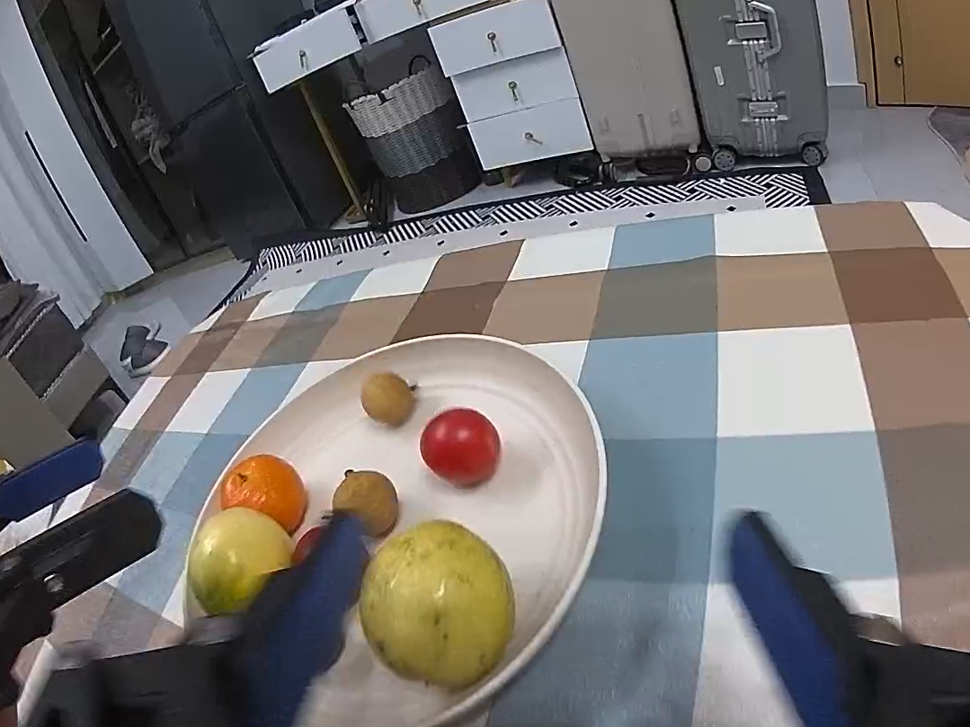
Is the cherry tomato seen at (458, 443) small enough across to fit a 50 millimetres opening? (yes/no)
Yes
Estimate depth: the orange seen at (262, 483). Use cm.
25.4
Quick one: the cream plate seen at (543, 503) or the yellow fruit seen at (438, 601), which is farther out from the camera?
cream plate
